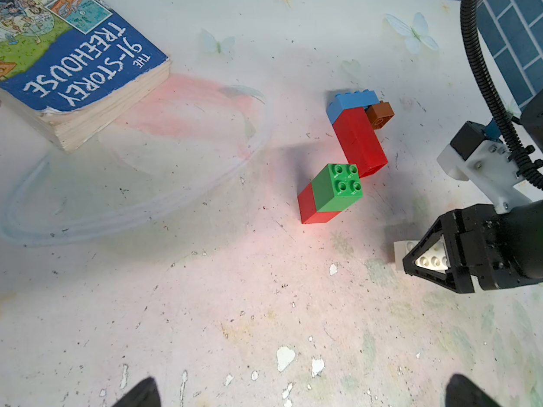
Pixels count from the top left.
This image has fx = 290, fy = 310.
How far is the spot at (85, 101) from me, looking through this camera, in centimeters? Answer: Approximately 26.4 cm.
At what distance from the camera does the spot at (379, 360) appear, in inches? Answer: 11.7 in, roughly.
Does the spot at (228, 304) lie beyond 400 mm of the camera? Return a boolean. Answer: false
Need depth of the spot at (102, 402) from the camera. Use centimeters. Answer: It's about 23.1 cm away.
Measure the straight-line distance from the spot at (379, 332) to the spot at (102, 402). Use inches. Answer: Estimated: 10.2 in.
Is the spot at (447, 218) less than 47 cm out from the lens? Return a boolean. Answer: true
